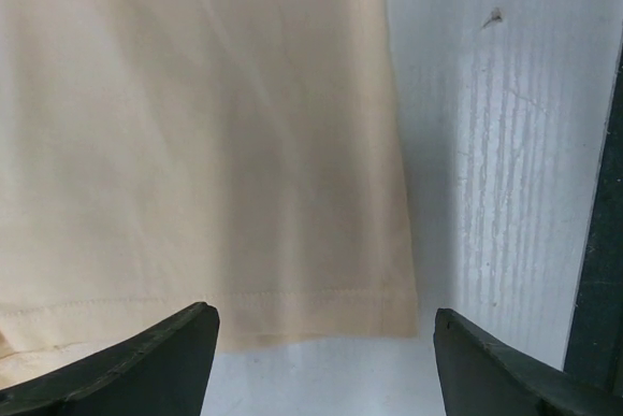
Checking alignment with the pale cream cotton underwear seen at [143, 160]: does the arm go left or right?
Left
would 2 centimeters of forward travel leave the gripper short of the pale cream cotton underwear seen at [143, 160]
Yes
